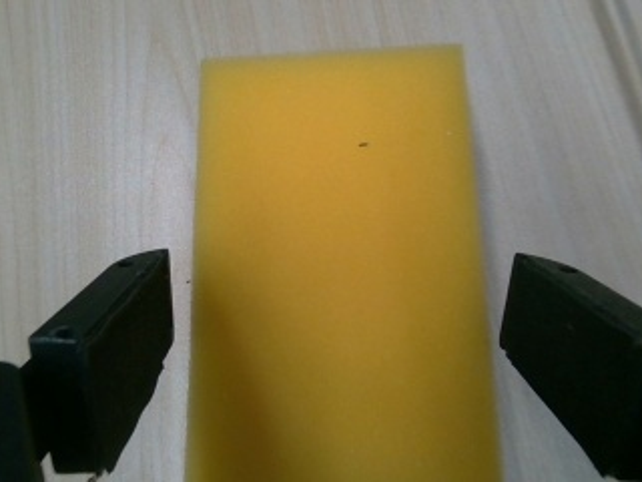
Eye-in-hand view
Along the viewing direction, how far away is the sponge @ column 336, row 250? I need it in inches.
About 3.4 inches from the camera.

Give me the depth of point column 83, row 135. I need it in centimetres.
Estimated at 14.9 centimetres.

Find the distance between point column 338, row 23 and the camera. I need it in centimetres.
It's roughly 15.3 centimetres from the lens.

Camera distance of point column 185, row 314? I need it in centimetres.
The camera is 13.1 centimetres from point column 185, row 314.

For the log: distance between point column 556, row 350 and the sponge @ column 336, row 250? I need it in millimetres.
~41 millimetres

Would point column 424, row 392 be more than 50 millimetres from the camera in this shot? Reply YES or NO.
YES

